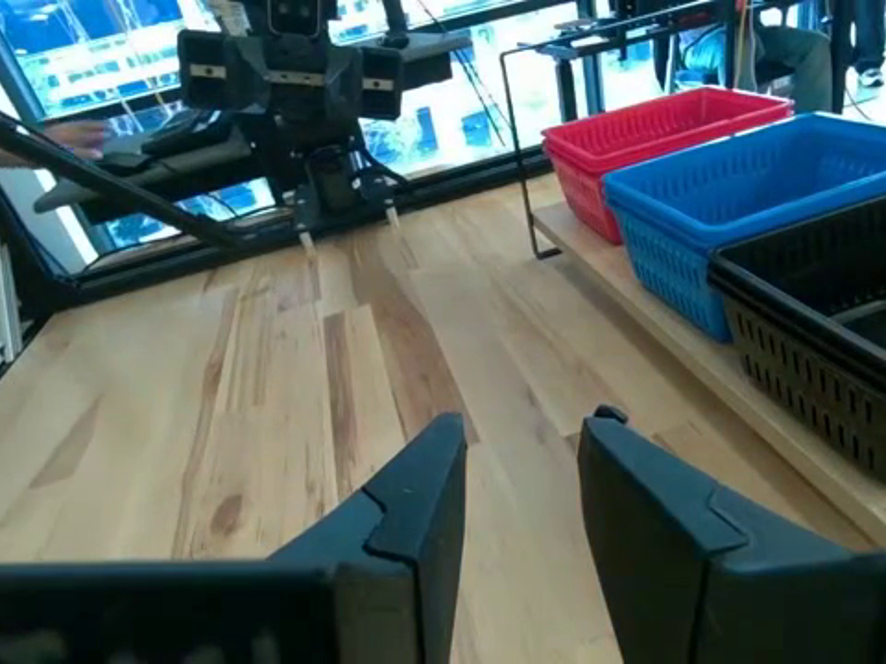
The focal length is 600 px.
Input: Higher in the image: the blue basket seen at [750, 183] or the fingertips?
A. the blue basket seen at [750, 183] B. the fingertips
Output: A.
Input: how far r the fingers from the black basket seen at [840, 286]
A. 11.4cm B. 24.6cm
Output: B.
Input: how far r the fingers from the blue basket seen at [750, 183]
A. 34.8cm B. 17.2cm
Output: A.
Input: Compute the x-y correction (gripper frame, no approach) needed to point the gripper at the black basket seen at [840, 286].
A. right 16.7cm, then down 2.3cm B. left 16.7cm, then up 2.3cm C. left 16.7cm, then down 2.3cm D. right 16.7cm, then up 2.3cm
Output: A.
